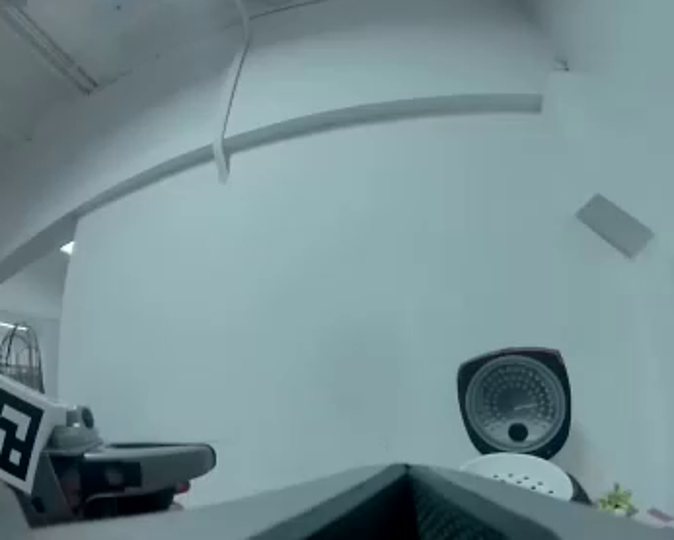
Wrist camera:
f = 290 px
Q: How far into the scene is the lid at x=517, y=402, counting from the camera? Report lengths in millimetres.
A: about 527 millimeters
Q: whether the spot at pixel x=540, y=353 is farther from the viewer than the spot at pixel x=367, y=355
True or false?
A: false
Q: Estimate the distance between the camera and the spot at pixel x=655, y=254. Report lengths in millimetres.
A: about 530 millimeters
